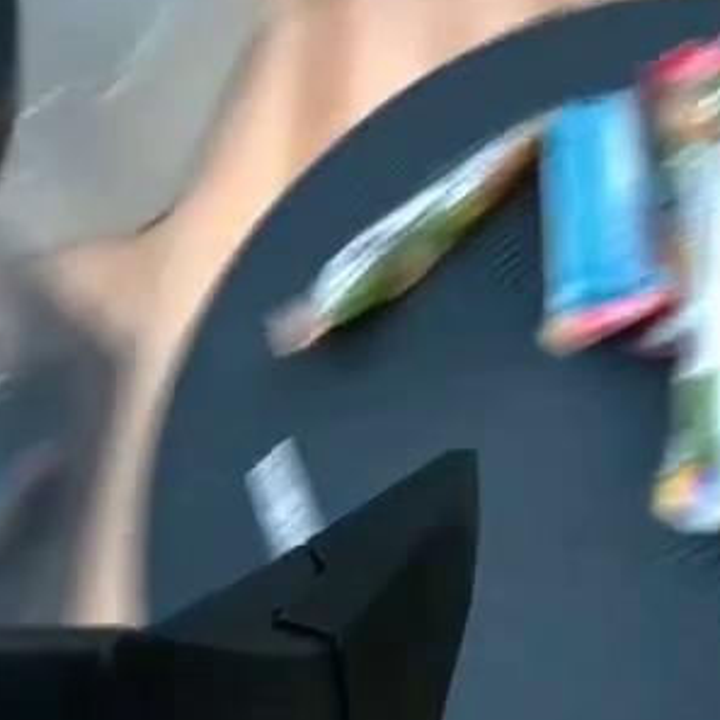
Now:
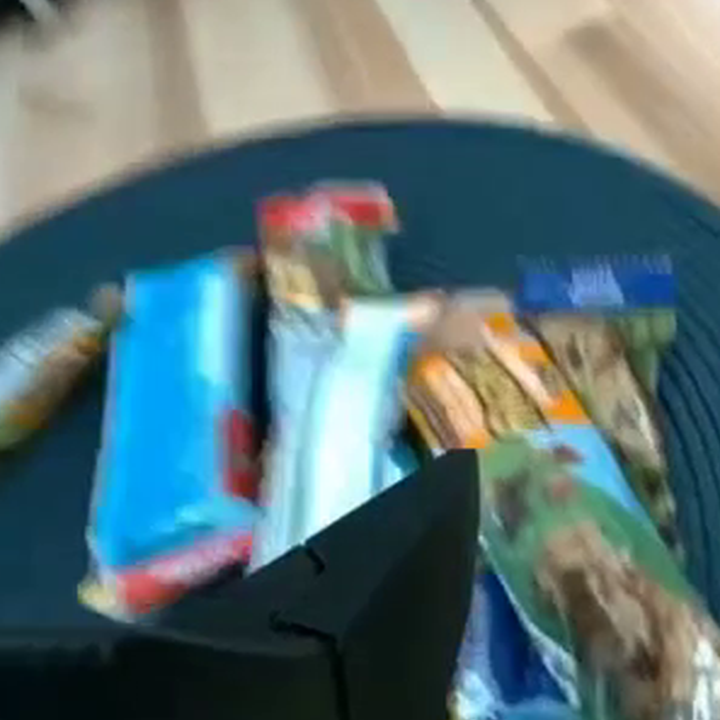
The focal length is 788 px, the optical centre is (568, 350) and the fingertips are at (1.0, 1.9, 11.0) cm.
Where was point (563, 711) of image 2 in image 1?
out of view
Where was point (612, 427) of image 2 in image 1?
out of view
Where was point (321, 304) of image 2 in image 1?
[713, 134]
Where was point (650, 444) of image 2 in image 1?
out of view
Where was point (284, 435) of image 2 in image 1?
[692, 230]
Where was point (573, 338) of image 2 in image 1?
out of view
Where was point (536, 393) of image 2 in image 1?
out of view
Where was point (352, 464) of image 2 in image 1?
out of view
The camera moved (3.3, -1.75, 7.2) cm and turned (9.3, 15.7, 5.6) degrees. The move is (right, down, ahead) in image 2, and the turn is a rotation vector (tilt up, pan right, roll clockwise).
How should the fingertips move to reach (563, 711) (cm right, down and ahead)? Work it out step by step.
Match in image 1: out of view, so can't triangulate
Depth: about 13.7 cm
Right of the camera = (x - centre x) * depth / focal length = (563 - 568) * 13.7 / 788 = -0.1 cm
Down from the camera = (y - centre y) * depth / focal length = (711 - 350) * 13.7 / 788 = 6.3 cm
Offset = (right, down, depth) - fingertips = (-0.1, 6.3, 13.7) - (1.0, 1.9, 11.0) = (-1.1, 4.4, 2.7) cm
Between the fingers? no
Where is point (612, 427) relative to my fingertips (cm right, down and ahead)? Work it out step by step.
Match in image 1: out of view, so can't triangulate
Depth: about 17.2 cm
Right of the camera = (x - centre x) * depth / focal length = (612 - 568) * 17.2 / 788 = 1.0 cm
Down from the camera = (y - centre y) * depth / focal length = (427 - 350) * 17.2 / 788 = 1.7 cm
Offset = (right, down, depth) - fingertips = (1.0, 1.7, 17.2) - (1.0, 1.9, 11.0) = (0.0, -0.2, 6.2) cm
Between the fingers? no
